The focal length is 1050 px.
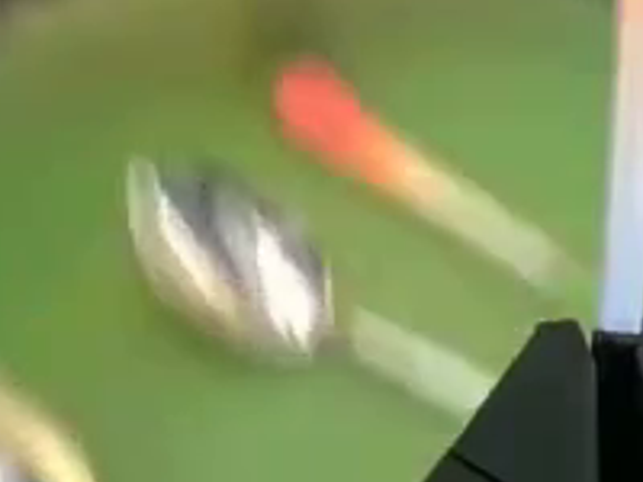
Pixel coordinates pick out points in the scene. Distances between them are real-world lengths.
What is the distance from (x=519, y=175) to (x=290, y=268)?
0.225 feet

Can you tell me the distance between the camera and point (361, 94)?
29.0cm

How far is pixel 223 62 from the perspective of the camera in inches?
10.95

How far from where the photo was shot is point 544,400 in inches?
3.25

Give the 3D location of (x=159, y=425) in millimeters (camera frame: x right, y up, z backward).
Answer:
(-34, -40, -239)

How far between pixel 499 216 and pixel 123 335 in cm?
9.8

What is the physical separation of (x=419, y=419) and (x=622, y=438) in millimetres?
158

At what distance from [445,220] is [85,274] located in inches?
3.53

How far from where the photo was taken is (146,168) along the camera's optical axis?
0.872 feet

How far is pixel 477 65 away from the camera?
0.895 feet

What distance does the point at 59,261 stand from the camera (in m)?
0.254

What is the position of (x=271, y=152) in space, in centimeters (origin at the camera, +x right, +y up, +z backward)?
(-1.2, 2.4, -28.5)

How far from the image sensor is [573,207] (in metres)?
0.274

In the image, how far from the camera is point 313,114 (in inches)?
11.29

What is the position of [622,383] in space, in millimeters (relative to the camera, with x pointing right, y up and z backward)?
(26, -12, -87)

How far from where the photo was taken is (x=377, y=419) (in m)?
0.240

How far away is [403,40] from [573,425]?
0.706 ft
